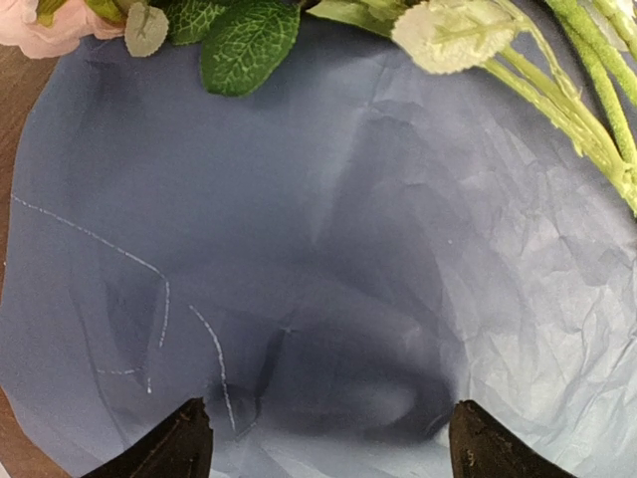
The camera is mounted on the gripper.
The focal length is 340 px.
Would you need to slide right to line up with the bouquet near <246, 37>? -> No
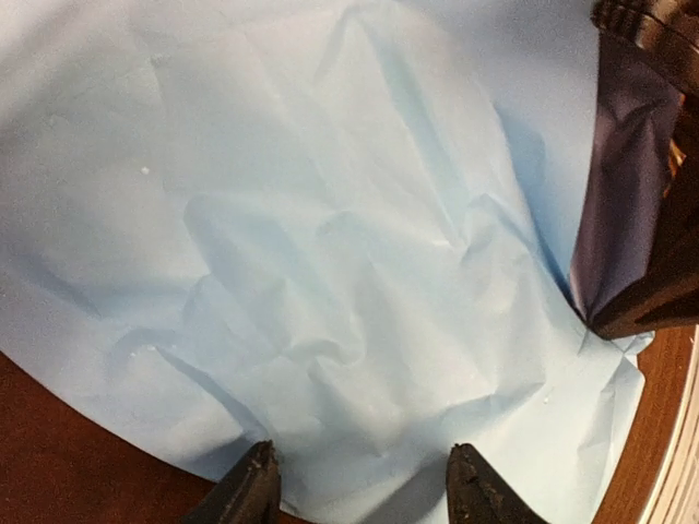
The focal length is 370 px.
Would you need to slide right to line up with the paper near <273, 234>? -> No
